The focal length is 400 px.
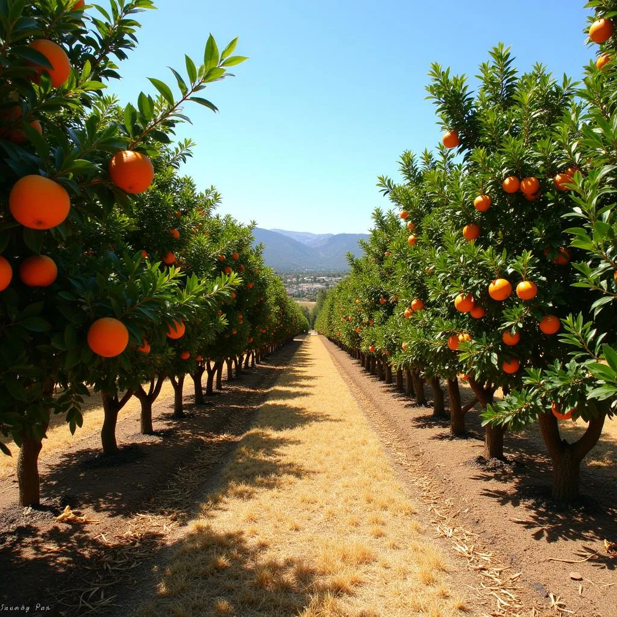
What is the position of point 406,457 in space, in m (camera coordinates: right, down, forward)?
(2.21, 3.37, 9.04)

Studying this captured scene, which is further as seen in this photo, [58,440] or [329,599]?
[58,440]

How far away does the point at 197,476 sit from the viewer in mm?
7969

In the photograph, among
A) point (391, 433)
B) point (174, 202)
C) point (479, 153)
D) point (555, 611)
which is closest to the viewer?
point (555, 611)

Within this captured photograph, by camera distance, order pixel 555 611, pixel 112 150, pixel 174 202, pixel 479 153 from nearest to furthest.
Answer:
pixel 112 150 < pixel 555 611 < pixel 479 153 < pixel 174 202

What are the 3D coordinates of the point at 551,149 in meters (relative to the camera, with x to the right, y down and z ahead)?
(2.79, -1.83, 4.60)

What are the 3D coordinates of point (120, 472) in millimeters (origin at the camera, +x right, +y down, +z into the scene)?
(-3544, 3100, 7551)

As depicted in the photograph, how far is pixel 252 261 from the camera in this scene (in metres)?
16.8

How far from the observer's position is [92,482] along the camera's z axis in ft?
23.1

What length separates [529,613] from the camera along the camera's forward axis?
154 inches

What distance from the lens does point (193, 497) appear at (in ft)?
22.6

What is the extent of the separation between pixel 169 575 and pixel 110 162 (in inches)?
174

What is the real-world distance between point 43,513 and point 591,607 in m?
6.81

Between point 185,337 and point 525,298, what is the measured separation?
238 inches

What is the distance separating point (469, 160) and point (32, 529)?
27.2 feet

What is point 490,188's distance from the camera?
526 cm

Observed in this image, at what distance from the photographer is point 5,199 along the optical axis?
86.6 inches

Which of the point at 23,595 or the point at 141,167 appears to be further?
the point at 23,595

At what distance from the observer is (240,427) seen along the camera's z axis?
12055 mm

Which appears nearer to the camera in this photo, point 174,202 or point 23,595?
point 23,595

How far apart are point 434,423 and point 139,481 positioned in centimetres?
772

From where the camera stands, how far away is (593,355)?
3.46 metres

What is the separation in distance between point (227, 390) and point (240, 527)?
13.4 m
